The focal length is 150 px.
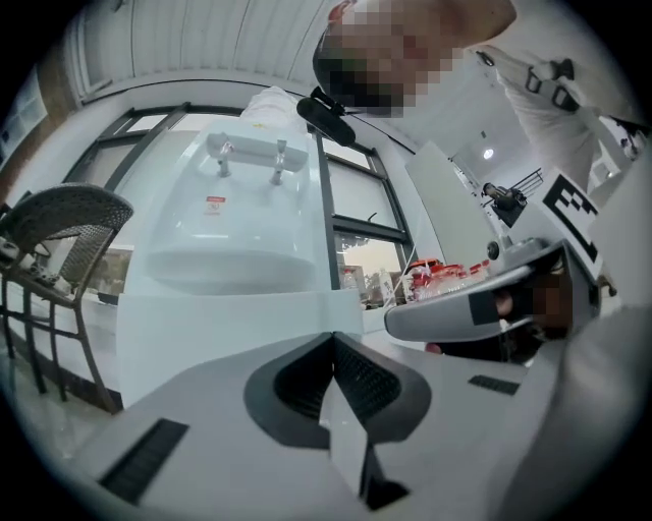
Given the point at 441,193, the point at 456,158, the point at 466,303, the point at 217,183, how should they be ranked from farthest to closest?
the point at 456,158
the point at 441,193
the point at 217,183
the point at 466,303

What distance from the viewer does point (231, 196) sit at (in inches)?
9.51

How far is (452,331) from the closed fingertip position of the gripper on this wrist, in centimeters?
7.6

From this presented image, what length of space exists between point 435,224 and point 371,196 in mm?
689

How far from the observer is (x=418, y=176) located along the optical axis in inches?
53.36

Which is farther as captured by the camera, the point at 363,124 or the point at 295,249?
the point at 363,124

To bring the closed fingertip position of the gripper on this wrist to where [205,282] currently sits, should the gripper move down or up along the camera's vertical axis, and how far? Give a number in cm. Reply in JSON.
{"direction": "up", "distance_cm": 2.5}

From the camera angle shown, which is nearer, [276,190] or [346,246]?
[276,190]

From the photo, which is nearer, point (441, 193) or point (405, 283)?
point (405, 283)

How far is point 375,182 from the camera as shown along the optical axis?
1.666 m

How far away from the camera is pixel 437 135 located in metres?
1.882

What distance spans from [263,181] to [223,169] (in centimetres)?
8.3

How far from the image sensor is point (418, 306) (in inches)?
3.37

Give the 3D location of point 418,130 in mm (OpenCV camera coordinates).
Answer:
(1461, -2102, 1883)

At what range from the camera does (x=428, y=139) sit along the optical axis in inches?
79.11

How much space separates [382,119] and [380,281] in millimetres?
2472

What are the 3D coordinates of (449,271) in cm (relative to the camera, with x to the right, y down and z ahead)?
(52.7, 6.0, 57.1)

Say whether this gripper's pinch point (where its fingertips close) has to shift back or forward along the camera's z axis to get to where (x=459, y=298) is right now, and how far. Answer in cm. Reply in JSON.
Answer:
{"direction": "back", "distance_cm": 4.1}

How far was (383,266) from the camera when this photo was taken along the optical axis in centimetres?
131.8

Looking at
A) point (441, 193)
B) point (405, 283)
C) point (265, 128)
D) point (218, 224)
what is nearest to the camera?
point (218, 224)

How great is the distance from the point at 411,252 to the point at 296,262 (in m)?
1.446

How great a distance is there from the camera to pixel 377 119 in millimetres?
1701

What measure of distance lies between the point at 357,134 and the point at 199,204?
235.8 cm

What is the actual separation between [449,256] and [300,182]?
1.281 m

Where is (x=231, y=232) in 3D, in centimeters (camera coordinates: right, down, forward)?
(-15.6, -4.0, 21.9)

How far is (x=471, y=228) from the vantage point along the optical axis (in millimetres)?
908

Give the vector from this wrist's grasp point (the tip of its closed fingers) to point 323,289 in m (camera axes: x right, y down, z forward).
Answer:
(-0.017, -0.006, 0.114)
